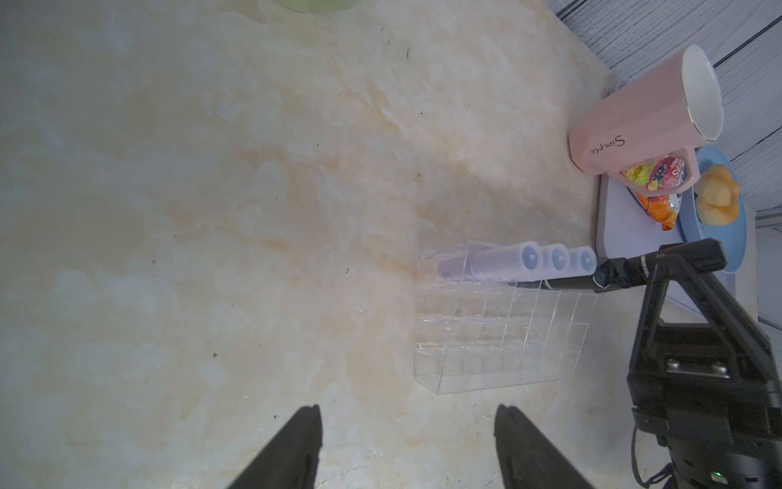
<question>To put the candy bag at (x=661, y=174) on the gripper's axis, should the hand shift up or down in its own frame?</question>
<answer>It's up.</answer>
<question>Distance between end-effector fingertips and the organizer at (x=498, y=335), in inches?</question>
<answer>Close to 7.4 in.</answer>
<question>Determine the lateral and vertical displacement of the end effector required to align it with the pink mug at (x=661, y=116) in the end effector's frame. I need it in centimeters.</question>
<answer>The gripper should go 23.2 cm to the right and 8.5 cm up.</answer>
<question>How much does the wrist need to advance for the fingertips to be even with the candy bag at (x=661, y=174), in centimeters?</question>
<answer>27.0 cm from the fingertips.</answer>
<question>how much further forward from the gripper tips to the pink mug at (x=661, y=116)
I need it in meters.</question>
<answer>0.210 m along the approach axis.</answer>
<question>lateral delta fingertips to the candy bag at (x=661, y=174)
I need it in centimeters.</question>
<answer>Roughly 30.9 cm to the right.</answer>
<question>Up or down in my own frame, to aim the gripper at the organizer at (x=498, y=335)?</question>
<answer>Move down.</answer>
